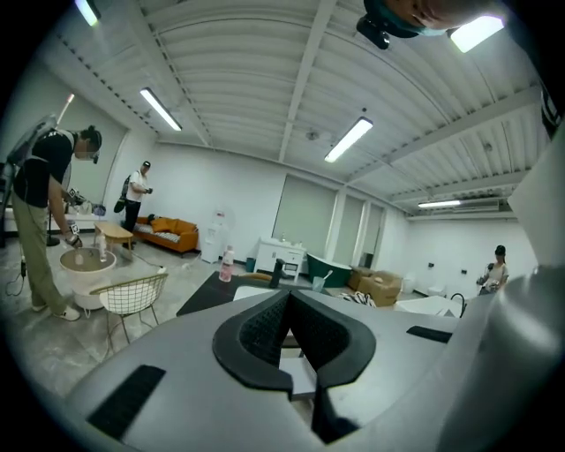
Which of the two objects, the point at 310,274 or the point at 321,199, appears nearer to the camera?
the point at 310,274

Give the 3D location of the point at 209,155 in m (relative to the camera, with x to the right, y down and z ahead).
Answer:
(-1.856, -1.747, 2.873)

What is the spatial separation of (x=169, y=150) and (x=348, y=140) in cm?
422.3

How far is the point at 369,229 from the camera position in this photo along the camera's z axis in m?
3.60

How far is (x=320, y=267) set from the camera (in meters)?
2.67

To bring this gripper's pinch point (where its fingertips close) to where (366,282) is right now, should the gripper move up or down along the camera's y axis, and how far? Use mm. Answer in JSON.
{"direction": "down", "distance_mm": 1113}

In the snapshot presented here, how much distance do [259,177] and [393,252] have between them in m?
4.71

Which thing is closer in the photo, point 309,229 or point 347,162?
point 347,162

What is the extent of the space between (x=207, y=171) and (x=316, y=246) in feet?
10.93

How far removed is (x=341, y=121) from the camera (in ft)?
5.13

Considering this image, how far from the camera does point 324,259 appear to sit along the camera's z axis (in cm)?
328.1

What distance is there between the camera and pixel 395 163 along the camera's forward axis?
1.79m

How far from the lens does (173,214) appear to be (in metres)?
2.76

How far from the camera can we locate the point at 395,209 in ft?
11.96

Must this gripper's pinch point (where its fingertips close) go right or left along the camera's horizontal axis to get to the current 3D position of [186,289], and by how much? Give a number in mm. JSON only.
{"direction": "left", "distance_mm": 1306}

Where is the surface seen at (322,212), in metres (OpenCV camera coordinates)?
(1.007, -0.342, 3.382)

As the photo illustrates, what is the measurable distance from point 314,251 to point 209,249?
2.48m

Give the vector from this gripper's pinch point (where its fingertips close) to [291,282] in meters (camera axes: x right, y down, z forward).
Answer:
(0.159, 1.149, 2.590)

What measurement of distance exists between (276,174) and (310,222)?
1450 millimetres

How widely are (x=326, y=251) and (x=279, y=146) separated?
2753 mm

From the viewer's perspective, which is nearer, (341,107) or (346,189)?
(341,107)

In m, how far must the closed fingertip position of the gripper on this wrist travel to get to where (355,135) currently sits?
1.99

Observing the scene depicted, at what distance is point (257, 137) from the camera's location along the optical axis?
2.44 m

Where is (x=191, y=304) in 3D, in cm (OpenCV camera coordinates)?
(-36.1, 30.7, 41.5)

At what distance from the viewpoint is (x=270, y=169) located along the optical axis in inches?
122.64

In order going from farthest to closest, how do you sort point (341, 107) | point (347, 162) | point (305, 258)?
point (305, 258), point (347, 162), point (341, 107)

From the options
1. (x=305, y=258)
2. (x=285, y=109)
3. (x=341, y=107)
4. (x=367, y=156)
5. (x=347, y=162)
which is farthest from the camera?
(x=305, y=258)
